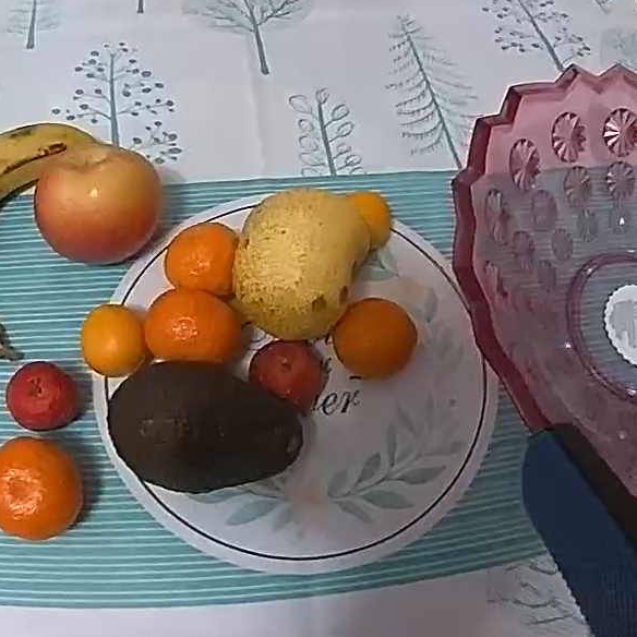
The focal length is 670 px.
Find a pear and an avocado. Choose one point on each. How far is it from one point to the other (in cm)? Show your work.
Pear: at (302, 265), depth: about 28.6 cm
Avocado: at (204, 429), depth: about 26.1 cm
Gap across the image: about 7.7 cm
Depth gap = 28.6 - 26.1 = 2.5 cm
Straight-line distance = sqrt(gap across the image^2 + depth gap^2) = sqrt(7.7^2 + 2.5^2) = 8.1 cm
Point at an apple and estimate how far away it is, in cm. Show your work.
Pixel: (97, 205)
Edges: (34, 205), (163, 205)
Span in pixels = 163 - 34 = 129 px
Actual span: about 6.4 cm
Distance from the camera = focal length * actual span / span in pixels = 670 * 6.4 / 129 = 33.2 cm
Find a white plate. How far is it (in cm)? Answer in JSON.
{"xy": [384, 483], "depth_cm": 29.4}
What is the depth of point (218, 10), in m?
0.47
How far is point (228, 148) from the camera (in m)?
0.40
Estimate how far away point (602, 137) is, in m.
0.36
